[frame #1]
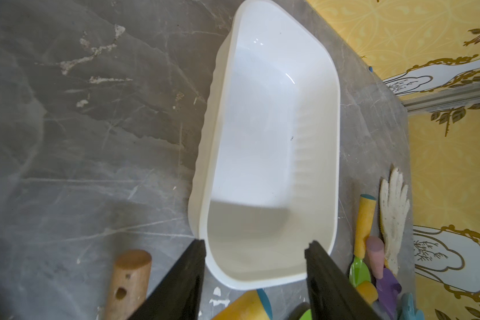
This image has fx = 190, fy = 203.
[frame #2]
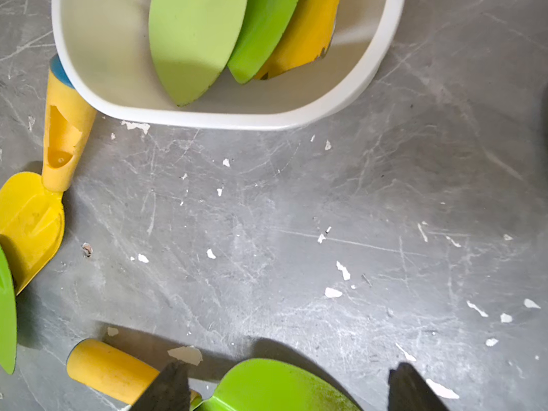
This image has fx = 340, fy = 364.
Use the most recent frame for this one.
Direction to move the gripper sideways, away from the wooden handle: right.
